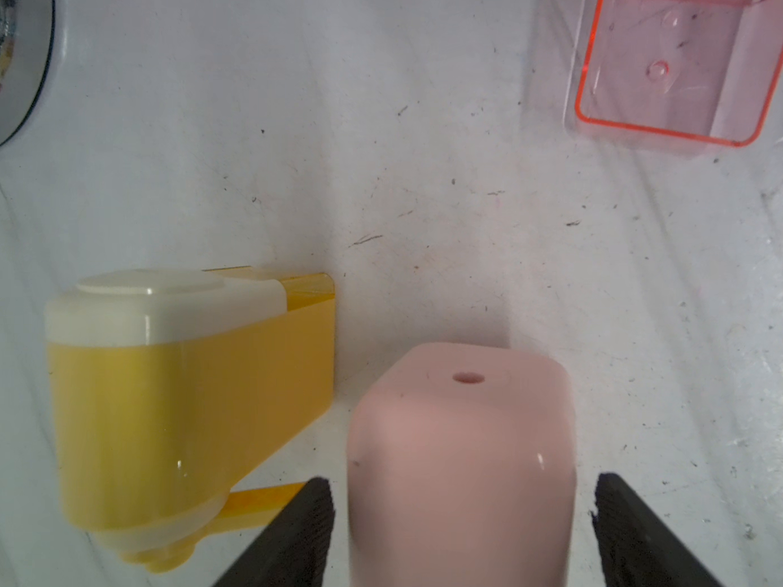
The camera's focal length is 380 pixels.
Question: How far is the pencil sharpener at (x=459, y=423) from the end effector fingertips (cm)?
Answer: roughly 2.9 centimeters

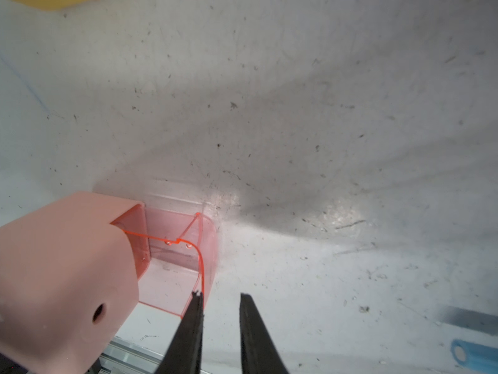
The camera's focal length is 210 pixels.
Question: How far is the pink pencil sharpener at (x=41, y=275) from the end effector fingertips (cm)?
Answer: roughly 7.7 centimeters

